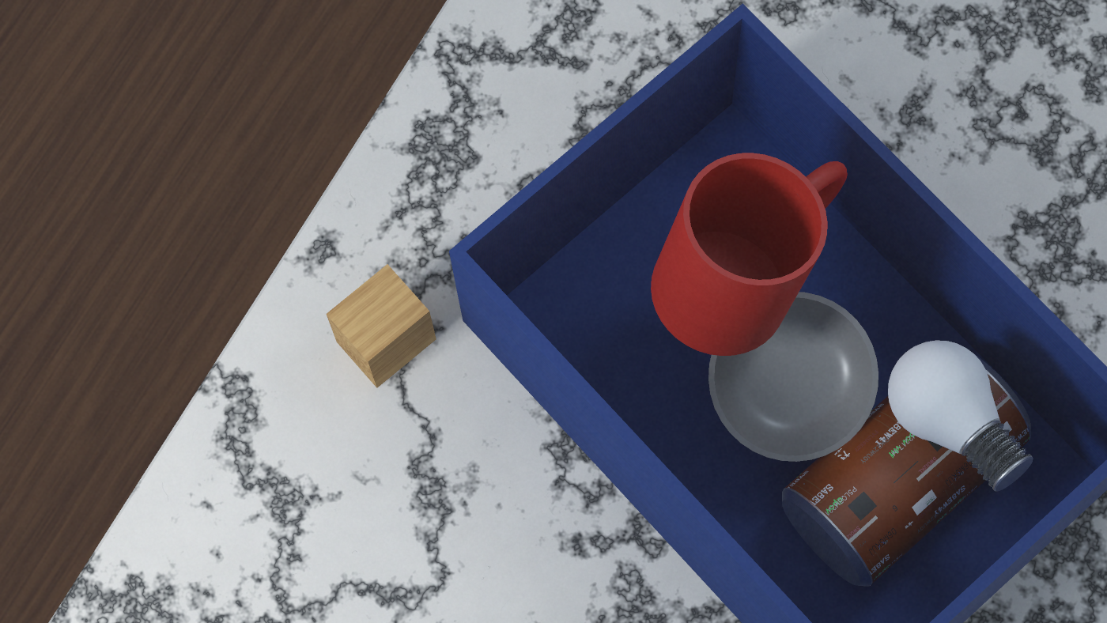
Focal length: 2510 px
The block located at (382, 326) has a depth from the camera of one hundred thirty-one centimetres.
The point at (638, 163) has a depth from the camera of one hundred thirty-five centimetres.
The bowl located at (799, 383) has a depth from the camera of one hundred thirty-one centimetres.
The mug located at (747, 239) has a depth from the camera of one hundred twenty-nine centimetres.
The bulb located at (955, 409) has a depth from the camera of one hundred twenty-three centimetres.
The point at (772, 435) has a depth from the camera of one hundred thirty centimetres.
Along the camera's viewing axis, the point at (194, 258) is two hundred eleven centimetres out.
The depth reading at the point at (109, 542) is one hundred thirty-four centimetres.
